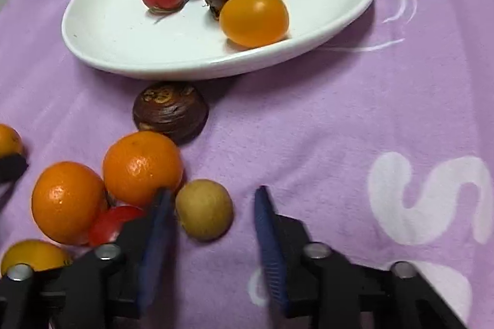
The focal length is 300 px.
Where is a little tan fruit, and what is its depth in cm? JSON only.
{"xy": [205, 210], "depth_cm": 11.3}
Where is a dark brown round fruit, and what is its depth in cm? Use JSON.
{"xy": [170, 111], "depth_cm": 14.8}
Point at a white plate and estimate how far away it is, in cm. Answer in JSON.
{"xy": [119, 46], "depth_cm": 21.4}
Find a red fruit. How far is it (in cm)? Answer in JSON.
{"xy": [112, 224], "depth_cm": 10.9}
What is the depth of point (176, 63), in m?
0.141
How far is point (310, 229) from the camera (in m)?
0.115
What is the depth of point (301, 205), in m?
0.123
